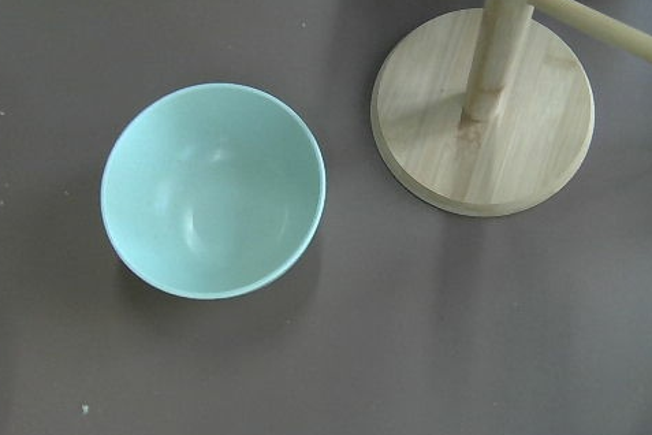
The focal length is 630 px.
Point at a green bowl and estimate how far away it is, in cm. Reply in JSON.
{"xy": [216, 183], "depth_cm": 42.6}
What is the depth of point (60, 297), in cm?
42.4
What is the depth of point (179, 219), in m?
0.419
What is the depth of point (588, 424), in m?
0.386
